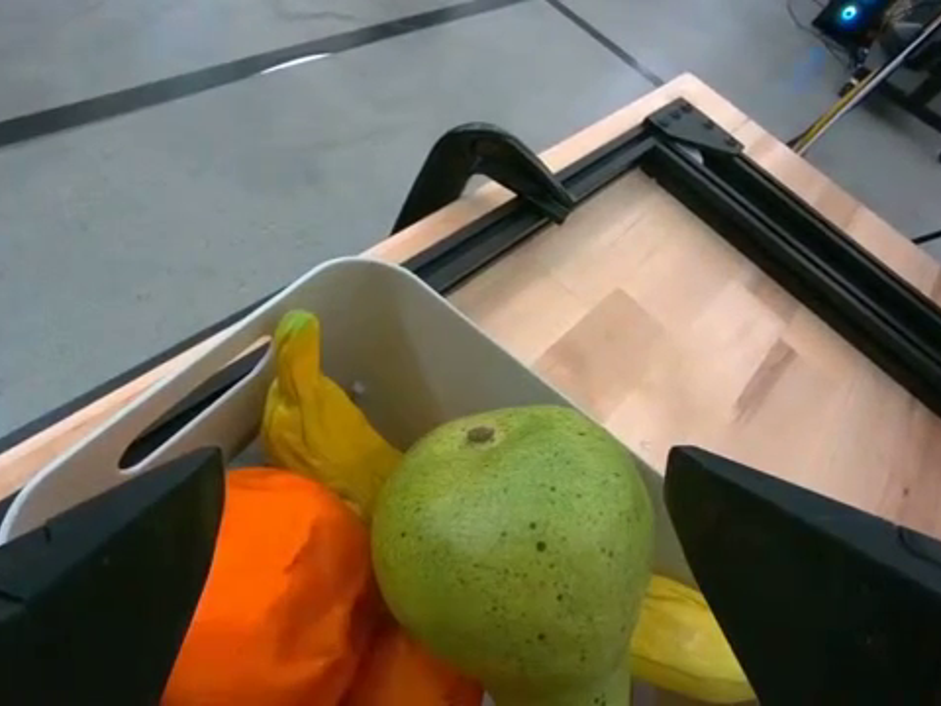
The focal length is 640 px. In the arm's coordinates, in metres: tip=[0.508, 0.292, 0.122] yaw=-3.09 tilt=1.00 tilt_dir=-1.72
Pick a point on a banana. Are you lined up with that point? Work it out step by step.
Banana: pixel (318, 422)
Going straight down, the gripper lands at: (350, 587)
Gap right in the image ≈ -0.010 m
Gap up in the image ≈ 0.051 m
Image right, in the arm's axes = (cos(yaw), sin(yaw)) = (cos(-3.09), sin(-3.09)) = (-0.999, -0.052)
Image up, in the arm's axes = (-sin(yaw), cos(yaw)) = (0.052, -0.999)
Move = gap right * image right + gap up * image up = -0.010 * (-0.999, -0.052) + 0.051 * (0.052, -0.999) = (0.013, -0.050) m
Target = tip + move = (0.508, 0.292) + (0.013, -0.050) = (0.521, 0.242) m
Length of the move = sqrt(0.013^2 + (-0.050)^2) = 0.052 m
Lined up (within 0.02 m)? 0.052 >= 0.02, so no
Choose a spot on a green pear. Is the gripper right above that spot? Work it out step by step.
Green pear: pixel (514, 520)
Going straight down, the gripper lands at: (350, 587)
Gap right in the image ≈ 0.028 m
Gap up in the image ≈ 0.007 m
Image right, in the arm's axes = (cos(yaw), sin(yaw)) = (cos(-3.09), sin(-3.09)) = (-0.999, -0.052)
Image up, in the arm's axes = (-sin(yaw), cos(yaw)) = (0.052, -0.999)
Move = gap right * image right + gap up * image up = 0.028 * (-0.999, -0.052) + 0.007 * (0.052, -0.999) = (-0.028, -0.008) m
Target = tip + move = (0.508, 0.292) + (-0.028, -0.008) = (0.480, 0.284) m
Length of the move = sqrt((-0.028)^2 + (-0.008)^2) = 0.029 m
Lined up (within 0.02 m)? 0.029 >= 0.02, so no
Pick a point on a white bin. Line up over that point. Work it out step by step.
White bin: pixel (406, 314)
Going straight down, the gripper lands at: (350, 587)
Gap right in the image ≈ 0.012 m
Gap up in the image ≈ 0.085 m
Image right, in the arm's axes = (cos(yaw), sin(yaw)) = (cos(-3.09), sin(-3.09)) = (-0.999, -0.052)
Image up, in the arm's axes = (-sin(yaw), cos(yaw)) = (0.052, -0.999)
Move = gap right * image right + gap up * image up = 0.012 * (-0.999, -0.052) + 0.085 * (0.052, -0.999) = (-0.008, -0.086) m
Target = tip + move = (0.508, 0.292) + (-0.008, -0.086) = (0.500, 0.206) m
Length of the move = sqrt((-0.008)^2 + (-0.086)^2) = 0.086 m
Lined up before the move (within 0.02 m)? 0.086 >= 0.02, so no
